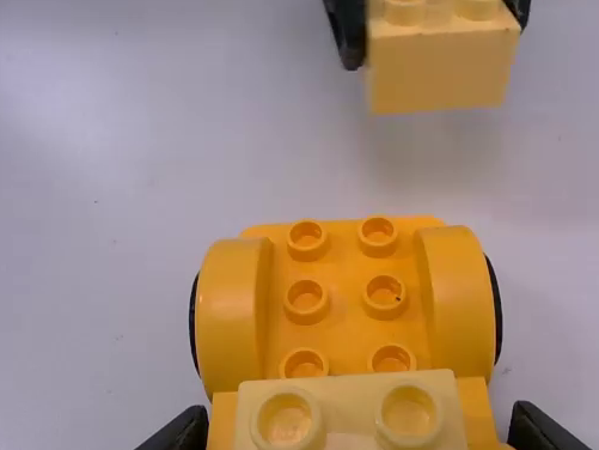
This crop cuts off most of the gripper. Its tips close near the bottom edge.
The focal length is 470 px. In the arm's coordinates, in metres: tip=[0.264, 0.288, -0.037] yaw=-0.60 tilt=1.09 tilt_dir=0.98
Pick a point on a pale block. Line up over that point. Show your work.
Pale block: at (352, 449)
Where the gripper would land: (362, 433)
Gap right in the picture: about -0.001 m
Gap up in the picture: about -0.011 m
Picture right, in the arm's axes = (cos(yaw), sin(yaw)) = (cos(-0.60), sin(-0.60)) = (0.825, -0.565)
Picture up, in the arm's axes = (-sin(yaw), cos(yaw)) = (0.565, 0.825)
Move = gap right * picture right + gap up * picture up = -0.001 * (0.825, -0.565) + (-0.011) * (0.565, 0.825) = (-0.007, -0.009) m
New position = tip + move = (0.264, 0.288) + (-0.007, -0.009) = (0.257, 0.279) m
Length of the move = sqrt((-0.007)^2 + (-0.009)^2) = 0.011 m
Already lined up (within 0.02 m)? 0.011 < 0.02, so yes
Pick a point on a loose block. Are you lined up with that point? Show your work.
Loose block: at (440, 70)
Where the gripper would land: (362, 433)
Gap right in the picture: about 0.019 m
Gap up in the picture: about 0.065 m
Picture right, in the arm's axes = (cos(yaw), sin(yaw)) = (cos(-0.60), sin(-0.60)) = (0.825, -0.565)
Picture up, in the arm's axes = (-sin(yaw), cos(yaw)) = (0.565, 0.825)
Move = gap right * picture right + gap up * picture up = 0.019 * (0.825, -0.565) + 0.065 * (0.565, 0.825) = (0.052, 0.043) m
New position = tip + move = (0.264, 0.288) + (0.052, 0.043) = (0.316, 0.331) m
Length of the move = sqrt(0.052^2 + 0.043^2) = 0.067 m
Lined up (within 0.02 m)? 0.067 >= 0.02, so no
